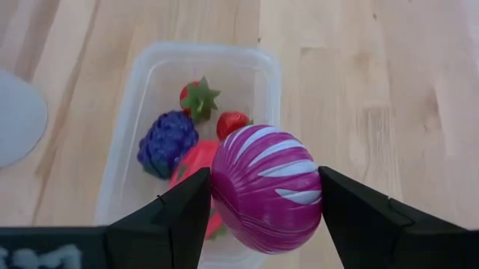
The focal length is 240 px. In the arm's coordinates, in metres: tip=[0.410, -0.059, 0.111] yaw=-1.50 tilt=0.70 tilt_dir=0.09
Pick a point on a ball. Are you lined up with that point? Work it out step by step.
Ball: at (266, 188)
Where the gripper would land if lowered vertically: (262, 177)
Error right in the image ~ -0.001 m
Error up in the image ~ -0.008 m
Image right, in the arm's axes = (cos(yaw), sin(yaw)) = (cos(-1.50), sin(-1.50)) = (0.071, -0.997)
Image up, in the arm's axes = (-sin(yaw), cos(yaw)) = (0.997, 0.071)
Move = error right * image right + error up * image up = -0.001 * (0.071, -0.997) + (-0.008) * (0.997, 0.071) = (-0.008, 0.000) m
Target = tip + move = (0.410, -0.059) + (-0.008, 0.000) = (0.402, -0.059) m
Distance to move = sqrt((-0.008)**2 + 0.000**2) = 0.008 m
Lined up (within 0.02 m)? 0.008 < 0.02, so yes
